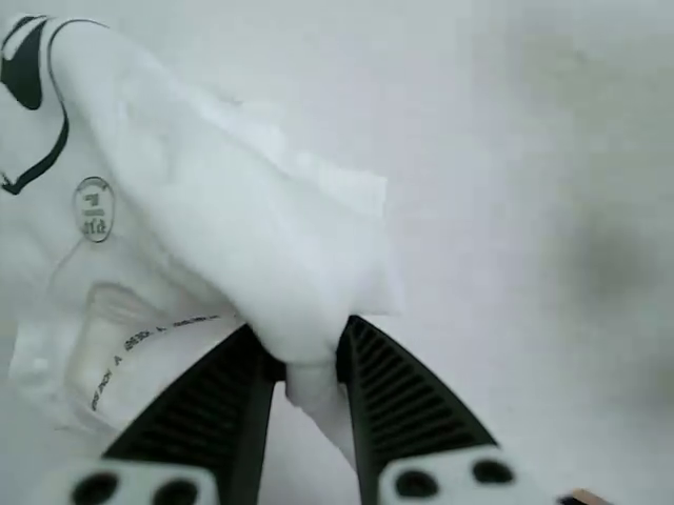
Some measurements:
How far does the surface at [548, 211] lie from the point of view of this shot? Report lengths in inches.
approx. 8.3 in
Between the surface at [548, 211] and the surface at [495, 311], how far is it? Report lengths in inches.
approx. 2.1 in
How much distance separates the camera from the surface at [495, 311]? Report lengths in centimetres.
approx. 22.7 cm
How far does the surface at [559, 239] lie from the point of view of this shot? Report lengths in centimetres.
approx. 21.4 cm
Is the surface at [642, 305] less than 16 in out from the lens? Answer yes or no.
yes
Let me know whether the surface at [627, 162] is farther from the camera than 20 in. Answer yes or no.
no
